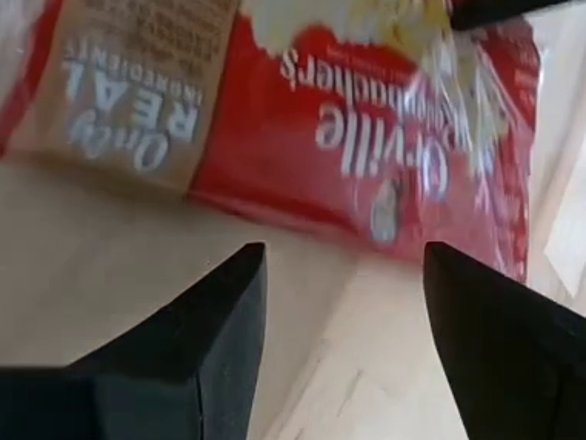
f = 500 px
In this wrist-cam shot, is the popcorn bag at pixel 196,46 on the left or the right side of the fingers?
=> left
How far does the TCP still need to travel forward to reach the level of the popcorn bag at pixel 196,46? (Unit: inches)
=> about 0.5 in
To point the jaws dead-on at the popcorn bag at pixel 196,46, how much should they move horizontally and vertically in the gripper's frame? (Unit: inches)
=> left by 1.3 in, up by 1.7 in
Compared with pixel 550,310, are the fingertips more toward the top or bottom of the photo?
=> top
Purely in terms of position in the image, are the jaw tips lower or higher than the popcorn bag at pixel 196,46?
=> lower
